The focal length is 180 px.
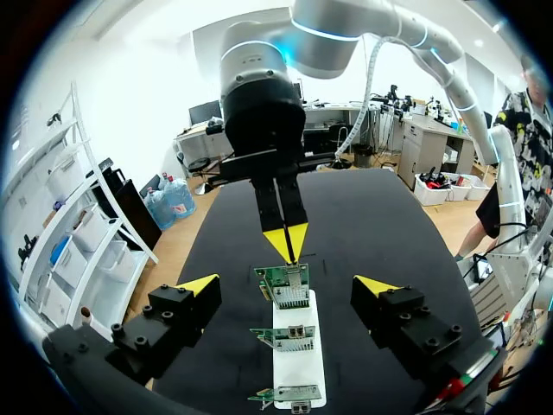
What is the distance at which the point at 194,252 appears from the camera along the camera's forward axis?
0.435m

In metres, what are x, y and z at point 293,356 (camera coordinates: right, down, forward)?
(0.014, 0.238, 0.228)

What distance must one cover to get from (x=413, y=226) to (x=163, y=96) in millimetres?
3118

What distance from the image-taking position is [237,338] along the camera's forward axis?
0.263 meters

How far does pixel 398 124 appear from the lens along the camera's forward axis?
1944mm

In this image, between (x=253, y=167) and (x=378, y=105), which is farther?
(x=378, y=105)

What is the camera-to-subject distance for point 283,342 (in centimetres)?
19.1

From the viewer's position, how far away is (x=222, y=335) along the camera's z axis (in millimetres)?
266

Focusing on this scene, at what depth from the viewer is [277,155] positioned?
0.176m

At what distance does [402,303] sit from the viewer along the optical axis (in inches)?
2.50

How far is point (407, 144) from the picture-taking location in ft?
5.244

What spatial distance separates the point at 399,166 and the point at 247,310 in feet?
7.509

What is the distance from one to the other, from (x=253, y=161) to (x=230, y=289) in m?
0.288

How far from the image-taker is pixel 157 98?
1.738 m

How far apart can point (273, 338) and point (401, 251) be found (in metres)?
0.341

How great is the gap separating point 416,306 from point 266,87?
17.0 cm

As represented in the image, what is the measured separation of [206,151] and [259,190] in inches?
130.32

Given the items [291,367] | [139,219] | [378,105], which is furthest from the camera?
[378,105]

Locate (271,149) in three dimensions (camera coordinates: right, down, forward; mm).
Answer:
(-13, -62, 175)

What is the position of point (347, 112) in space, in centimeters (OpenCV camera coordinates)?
(89.3, -140.0, 220.6)

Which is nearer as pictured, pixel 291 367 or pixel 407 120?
pixel 291 367

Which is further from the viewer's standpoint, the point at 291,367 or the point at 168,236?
the point at 168,236

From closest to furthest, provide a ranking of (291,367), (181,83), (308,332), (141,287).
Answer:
(308,332)
(291,367)
(141,287)
(181,83)
